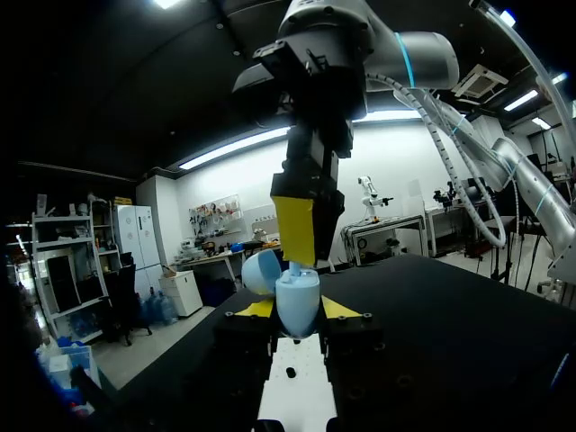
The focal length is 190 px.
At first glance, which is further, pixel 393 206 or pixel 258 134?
pixel 393 206

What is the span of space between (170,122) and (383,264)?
3898mm

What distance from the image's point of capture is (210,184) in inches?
132.07

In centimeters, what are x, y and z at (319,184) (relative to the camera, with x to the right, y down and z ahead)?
(0.9, -2.0, 8.8)

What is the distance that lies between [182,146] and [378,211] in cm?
379.3

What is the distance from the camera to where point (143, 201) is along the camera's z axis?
2842 millimetres

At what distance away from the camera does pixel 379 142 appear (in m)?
2.932

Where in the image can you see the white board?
[288, 396]

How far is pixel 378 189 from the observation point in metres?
2.933

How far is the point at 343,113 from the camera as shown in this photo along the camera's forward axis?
0.107 metres

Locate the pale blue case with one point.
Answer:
(297, 302)

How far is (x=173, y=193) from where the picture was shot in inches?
131.15

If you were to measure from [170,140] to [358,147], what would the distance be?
145.13 inches

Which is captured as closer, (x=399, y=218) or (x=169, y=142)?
(x=399, y=218)

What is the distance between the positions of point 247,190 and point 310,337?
3250 millimetres

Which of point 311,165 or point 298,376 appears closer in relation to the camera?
point 311,165

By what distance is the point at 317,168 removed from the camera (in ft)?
0.305

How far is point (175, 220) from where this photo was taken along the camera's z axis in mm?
3292

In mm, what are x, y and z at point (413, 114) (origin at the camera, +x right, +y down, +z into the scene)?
(2009, -2005, 2531)
